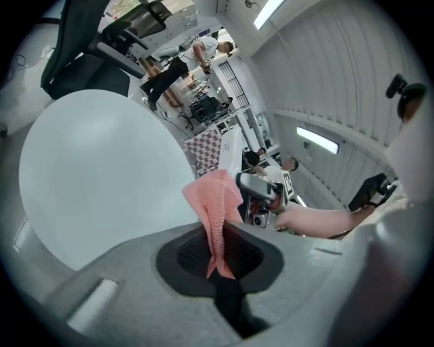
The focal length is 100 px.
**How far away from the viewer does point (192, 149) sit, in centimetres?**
About 172.1 centimetres

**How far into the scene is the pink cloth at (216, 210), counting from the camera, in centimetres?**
About 9.7 centimetres

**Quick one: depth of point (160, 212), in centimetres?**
About 22.6 centimetres

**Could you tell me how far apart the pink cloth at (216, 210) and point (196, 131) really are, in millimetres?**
About 3254 millimetres

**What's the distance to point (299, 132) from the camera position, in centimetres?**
About 200.1 centimetres

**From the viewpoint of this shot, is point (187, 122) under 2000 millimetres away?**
No

